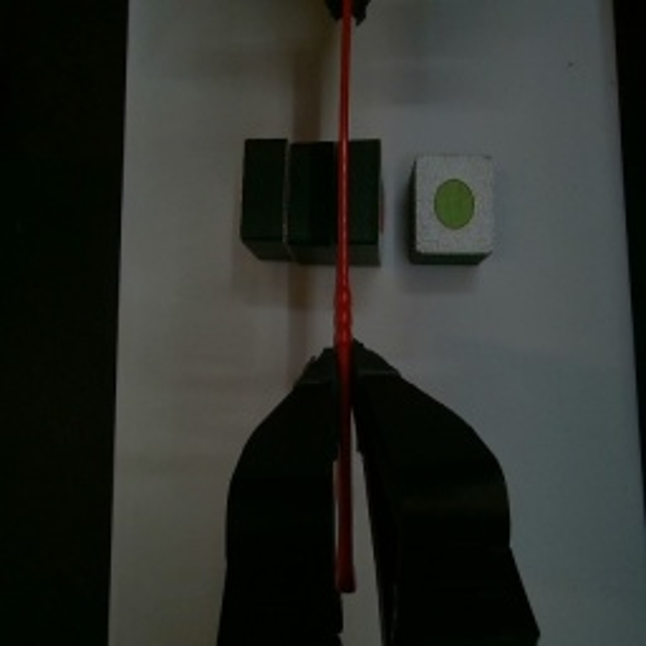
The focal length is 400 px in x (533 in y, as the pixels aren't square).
How far does the sushi roll at (316, 195) lie from the point of view of this shot (cm)?
Depth: 18.4 cm.

How far does the spot at pixel (624, 182) lie from the point of view of this shot (cm)?
Depth: 20.3 cm.

How far does the spot at pixel (11, 503) lie from the point of view of this shot (cm)?
Depth: 22.0 cm.

How far does the spot at pixel (523, 210) lie from the point of view of this shot (cm)?
Depth: 20.7 cm.

How far does the spot at pixel (304, 402) lie from the point of view of this shot (cm)?
Depth: 9.8 cm.

How far does the spot at pixel (240, 500) lie from the point of view of this shot (cm)?
Depth: 7.2 cm.

